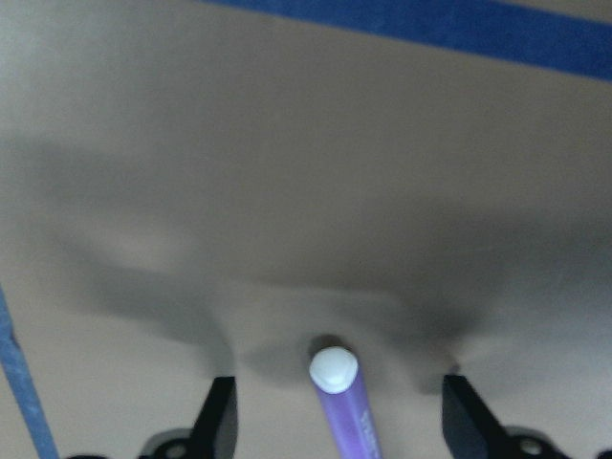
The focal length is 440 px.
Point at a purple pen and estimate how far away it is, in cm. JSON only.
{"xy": [337, 375], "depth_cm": 13.5}
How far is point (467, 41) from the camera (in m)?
0.09
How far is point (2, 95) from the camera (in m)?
0.10
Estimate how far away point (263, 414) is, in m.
0.17
